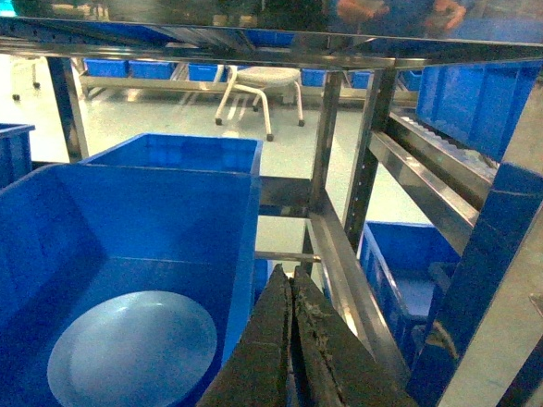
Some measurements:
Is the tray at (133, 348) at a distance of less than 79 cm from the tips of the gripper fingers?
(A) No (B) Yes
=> B
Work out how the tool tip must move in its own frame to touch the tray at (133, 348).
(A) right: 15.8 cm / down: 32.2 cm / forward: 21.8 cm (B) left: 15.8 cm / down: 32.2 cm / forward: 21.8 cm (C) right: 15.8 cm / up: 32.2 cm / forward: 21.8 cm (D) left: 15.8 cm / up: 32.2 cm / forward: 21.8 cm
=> B
